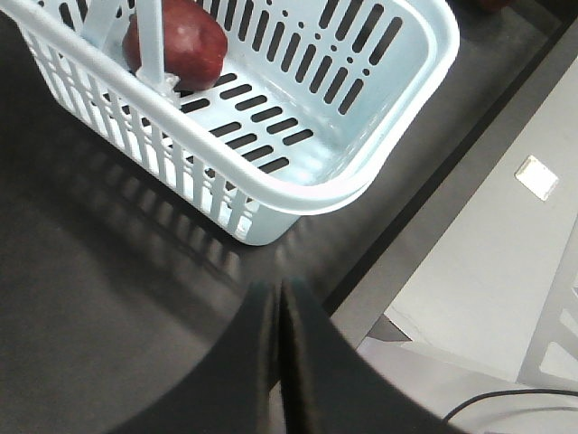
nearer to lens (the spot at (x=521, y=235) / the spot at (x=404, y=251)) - the spot at (x=404, y=251)
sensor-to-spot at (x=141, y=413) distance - 62mm
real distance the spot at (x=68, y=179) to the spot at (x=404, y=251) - 261mm
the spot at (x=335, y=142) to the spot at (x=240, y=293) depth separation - 65mm
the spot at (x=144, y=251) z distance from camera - 342mm
